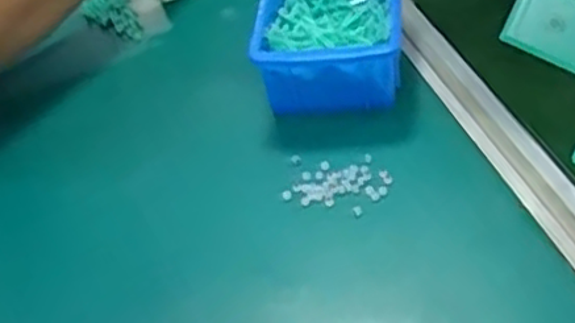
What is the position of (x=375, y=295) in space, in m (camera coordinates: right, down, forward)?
(0.046, 0.070, 0.427)

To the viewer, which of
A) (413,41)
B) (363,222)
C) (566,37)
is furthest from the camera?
(413,41)

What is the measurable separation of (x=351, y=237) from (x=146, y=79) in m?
0.227

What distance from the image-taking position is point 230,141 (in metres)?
0.548

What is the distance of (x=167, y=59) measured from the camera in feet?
2.077

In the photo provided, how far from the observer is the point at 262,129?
22.07 inches

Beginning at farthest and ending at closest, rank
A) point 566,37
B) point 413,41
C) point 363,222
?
point 413,41, point 566,37, point 363,222

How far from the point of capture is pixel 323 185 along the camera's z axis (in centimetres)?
49.7

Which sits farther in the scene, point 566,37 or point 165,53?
point 165,53

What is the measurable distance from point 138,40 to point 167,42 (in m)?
0.025

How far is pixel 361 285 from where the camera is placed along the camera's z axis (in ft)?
1.428

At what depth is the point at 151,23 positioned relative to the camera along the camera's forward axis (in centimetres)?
68.2

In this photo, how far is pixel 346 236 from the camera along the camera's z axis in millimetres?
465

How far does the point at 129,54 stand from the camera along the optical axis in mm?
638

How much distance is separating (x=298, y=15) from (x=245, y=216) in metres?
0.170

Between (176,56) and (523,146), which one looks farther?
(176,56)

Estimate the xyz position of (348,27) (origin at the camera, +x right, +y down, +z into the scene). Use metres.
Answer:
(0.042, -0.093, 0.563)

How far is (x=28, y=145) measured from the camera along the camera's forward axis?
1.876 ft

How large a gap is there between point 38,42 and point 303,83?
21.3 centimetres

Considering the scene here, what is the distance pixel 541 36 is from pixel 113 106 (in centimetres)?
30.1

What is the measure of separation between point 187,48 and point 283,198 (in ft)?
0.664

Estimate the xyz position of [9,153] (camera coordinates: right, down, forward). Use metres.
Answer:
(-0.187, -0.006, 0.572)
